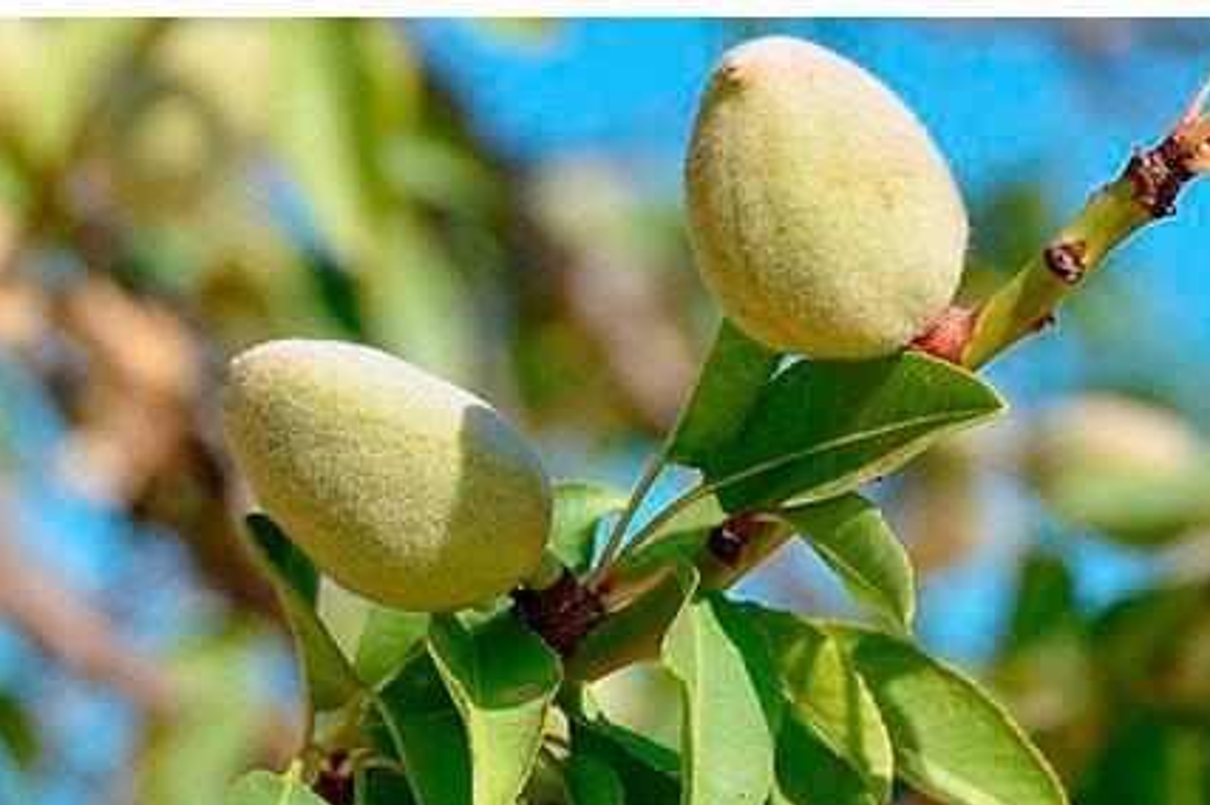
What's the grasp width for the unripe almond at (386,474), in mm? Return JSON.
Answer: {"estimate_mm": 23}
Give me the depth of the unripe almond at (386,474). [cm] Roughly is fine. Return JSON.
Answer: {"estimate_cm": 43}
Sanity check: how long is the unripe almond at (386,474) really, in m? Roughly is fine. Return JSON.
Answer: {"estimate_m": 0.04}
